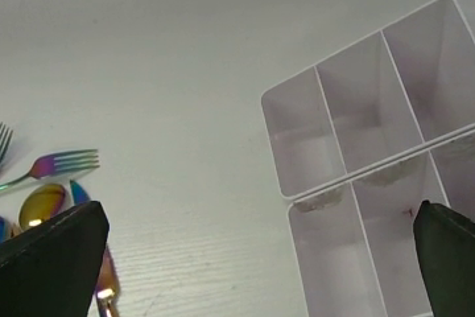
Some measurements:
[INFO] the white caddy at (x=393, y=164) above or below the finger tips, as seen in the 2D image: above
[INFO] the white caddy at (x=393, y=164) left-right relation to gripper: right
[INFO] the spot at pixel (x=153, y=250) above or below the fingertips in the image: below
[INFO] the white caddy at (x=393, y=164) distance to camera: 33.2 centimeters
